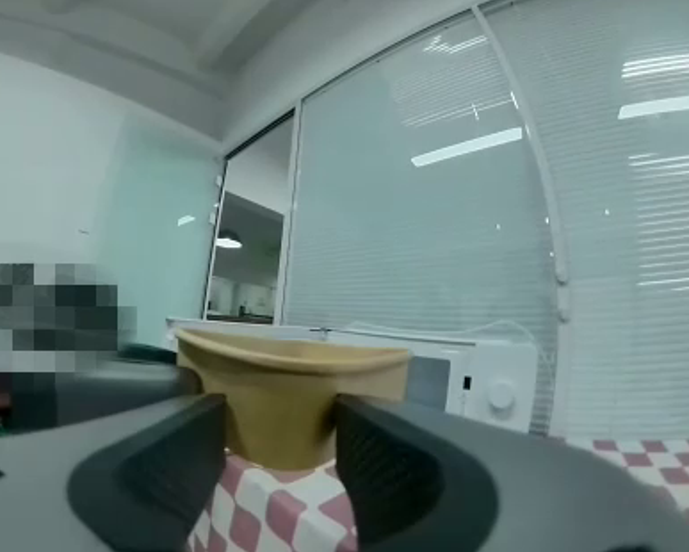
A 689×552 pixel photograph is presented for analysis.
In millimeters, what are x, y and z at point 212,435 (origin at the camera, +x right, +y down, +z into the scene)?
(-51, 67, 92)

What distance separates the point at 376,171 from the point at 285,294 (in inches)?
27.76

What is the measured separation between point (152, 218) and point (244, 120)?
1.066 m

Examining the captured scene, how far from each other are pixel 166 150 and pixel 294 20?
153.4 centimetres

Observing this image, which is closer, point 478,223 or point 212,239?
point 478,223

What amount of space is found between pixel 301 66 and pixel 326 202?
1103 mm

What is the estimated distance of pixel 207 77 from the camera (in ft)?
6.316

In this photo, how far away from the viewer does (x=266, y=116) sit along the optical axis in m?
1.651

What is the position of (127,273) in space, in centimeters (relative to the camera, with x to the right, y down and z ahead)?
(-143.0, -0.6, 141.7)

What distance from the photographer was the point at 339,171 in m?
1.208

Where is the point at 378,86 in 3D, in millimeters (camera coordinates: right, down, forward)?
(198, -893, 1140)

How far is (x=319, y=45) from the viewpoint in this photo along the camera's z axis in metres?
1.441

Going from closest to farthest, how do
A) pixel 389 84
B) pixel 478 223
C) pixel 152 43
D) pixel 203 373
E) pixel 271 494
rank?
pixel 203 373
pixel 271 494
pixel 478 223
pixel 389 84
pixel 152 43

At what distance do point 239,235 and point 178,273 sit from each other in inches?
21.05

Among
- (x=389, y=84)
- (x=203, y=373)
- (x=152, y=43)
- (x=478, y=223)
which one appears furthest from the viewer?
(x=152, y=43)

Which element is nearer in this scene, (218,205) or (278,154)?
(278,154)

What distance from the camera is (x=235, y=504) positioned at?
401mm

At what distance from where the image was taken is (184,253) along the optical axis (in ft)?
5.701

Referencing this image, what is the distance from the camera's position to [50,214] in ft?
3.335

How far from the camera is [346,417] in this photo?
0.107 m

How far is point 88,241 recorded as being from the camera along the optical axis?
3.973 ft

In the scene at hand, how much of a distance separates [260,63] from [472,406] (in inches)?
104.73

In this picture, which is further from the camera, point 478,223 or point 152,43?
point 152,43
